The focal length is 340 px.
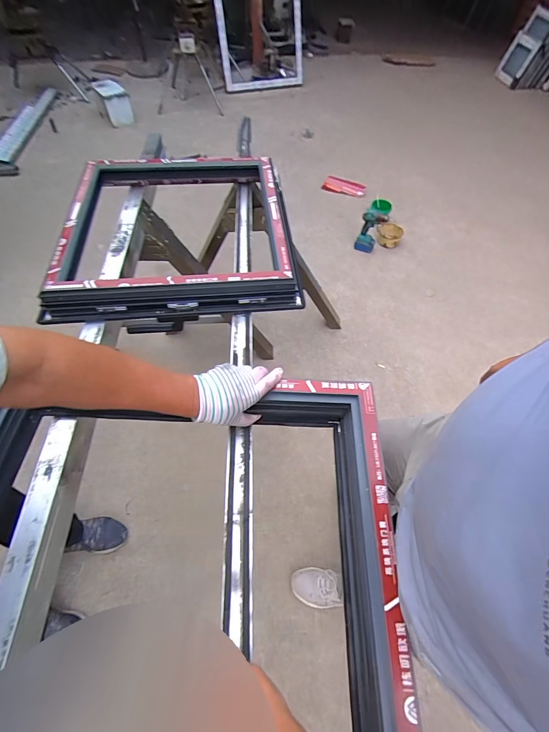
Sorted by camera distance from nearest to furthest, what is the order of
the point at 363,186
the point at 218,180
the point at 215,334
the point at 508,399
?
1. the point at 508,399
2. the point at 218,180
3. the point at 215,334
4. the point at 363,186

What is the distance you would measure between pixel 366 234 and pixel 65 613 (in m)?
2.171

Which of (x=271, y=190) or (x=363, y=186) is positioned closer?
(x=271, y=190)

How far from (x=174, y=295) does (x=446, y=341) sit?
1465mm

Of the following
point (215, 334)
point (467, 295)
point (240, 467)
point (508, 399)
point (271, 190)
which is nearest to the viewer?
point (508, 399)

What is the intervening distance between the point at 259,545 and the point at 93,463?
698 mm

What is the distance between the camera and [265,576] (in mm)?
1152

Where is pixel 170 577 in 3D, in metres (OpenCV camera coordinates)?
(-0.345, 0.705, 1.130)

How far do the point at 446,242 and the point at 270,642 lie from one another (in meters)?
2.298

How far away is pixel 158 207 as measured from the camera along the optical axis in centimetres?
187.7

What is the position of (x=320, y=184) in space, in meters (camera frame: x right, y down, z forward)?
(0.321, -1.261, 2.361)

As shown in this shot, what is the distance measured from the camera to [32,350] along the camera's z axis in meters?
0.369

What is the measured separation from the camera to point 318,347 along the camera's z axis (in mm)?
1640

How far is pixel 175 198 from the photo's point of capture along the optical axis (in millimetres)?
1848

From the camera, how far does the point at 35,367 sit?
1.239ft

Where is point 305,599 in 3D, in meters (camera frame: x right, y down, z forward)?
(0.099, 0.754, 1.097)

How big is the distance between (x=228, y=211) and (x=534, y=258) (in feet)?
6.717

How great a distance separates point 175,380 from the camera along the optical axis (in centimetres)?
51.0

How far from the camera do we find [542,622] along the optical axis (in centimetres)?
15.5

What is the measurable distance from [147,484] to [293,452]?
0.573 metres

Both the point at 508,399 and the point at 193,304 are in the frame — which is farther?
the point at 193,304

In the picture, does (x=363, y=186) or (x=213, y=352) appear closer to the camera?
(x=213, y=352)

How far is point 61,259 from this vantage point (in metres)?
0.750
